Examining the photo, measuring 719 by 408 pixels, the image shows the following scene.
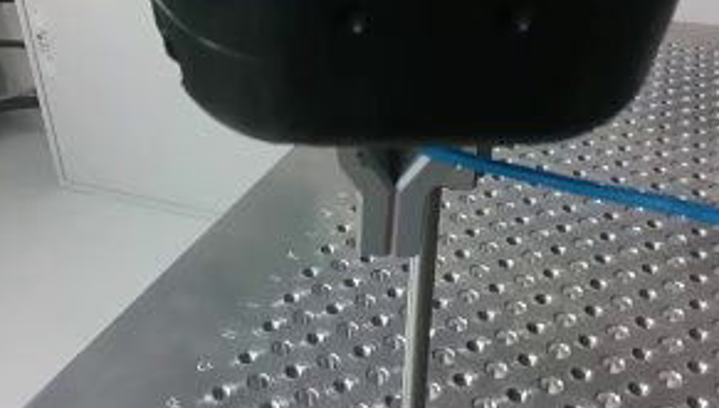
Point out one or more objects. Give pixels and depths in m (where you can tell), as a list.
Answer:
- blue cable (643, 204)
- thin post (418, 352): 0.240 m

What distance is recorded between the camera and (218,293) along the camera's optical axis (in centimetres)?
32.7

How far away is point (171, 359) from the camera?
291mm

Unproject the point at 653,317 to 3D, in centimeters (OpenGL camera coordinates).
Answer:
(12.1, -4.7, -31.6)

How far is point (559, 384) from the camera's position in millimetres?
285

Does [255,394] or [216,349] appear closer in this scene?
[255,394]

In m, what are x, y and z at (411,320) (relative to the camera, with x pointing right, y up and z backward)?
(0.016, -0.036, -0.235)

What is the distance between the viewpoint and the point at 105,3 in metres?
1.422

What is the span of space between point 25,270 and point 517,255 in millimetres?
1349

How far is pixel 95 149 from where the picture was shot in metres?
1.629

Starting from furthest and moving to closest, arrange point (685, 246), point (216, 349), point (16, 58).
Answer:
point (16, 58), point (685, 246), point (216, 349)

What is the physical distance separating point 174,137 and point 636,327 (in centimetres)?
132.6

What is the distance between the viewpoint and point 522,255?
354 millimetres

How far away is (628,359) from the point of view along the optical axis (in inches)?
11.60

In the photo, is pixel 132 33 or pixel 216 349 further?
pixel 132 33

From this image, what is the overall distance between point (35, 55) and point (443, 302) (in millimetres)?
1464

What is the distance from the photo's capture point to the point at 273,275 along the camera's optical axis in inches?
13.32

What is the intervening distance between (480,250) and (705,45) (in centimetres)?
35.9
